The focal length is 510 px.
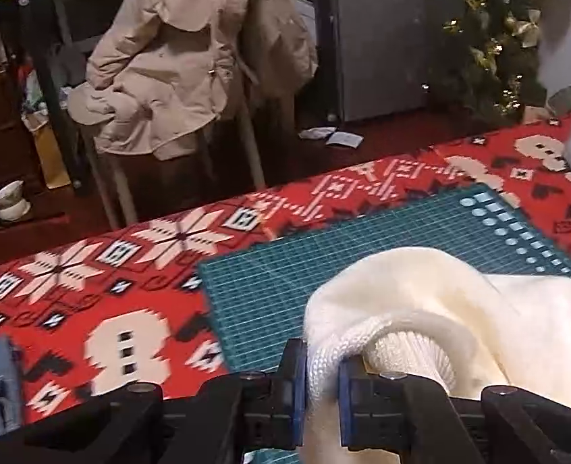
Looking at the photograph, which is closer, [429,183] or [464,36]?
[429,183]

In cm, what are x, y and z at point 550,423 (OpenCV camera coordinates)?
(4.8, 3.5, 7.8)

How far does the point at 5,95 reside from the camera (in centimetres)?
146.2

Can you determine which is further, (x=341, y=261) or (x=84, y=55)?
(x=84, y=55)

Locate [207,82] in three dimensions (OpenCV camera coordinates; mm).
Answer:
(-161, -302, 992)

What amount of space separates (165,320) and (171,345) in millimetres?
28

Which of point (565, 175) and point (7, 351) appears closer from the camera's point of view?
point (7, 351)

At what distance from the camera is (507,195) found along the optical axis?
47.7 cm

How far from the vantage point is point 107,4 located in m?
1.589

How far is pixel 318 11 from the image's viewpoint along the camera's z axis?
156.4 cm

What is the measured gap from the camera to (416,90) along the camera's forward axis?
5.733 ft

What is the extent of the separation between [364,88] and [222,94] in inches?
32.91

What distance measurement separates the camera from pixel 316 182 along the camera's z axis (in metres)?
0.537

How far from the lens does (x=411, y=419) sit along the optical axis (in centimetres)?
8.4

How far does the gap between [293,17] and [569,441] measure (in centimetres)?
124.2

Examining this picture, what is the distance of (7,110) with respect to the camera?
1.489 m

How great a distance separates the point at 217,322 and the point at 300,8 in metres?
1.414

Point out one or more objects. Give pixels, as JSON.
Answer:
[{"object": "green cutting mat", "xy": [360, 251]}, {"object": "cream sweater", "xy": [563, 339]}]
